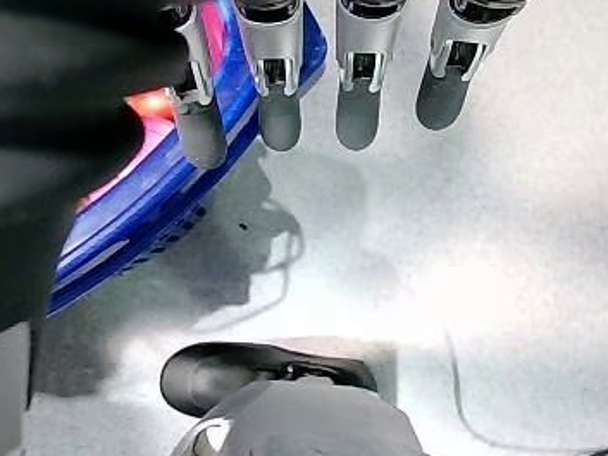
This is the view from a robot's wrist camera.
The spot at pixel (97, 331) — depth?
54.2 centimeters.
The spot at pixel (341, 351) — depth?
55.5 centimeters.
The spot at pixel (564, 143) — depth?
59.9 centimeters.
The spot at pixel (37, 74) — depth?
4.8 centimeters.
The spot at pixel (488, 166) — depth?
59.0 centimeters.
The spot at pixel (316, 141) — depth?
57.7 centimeters.
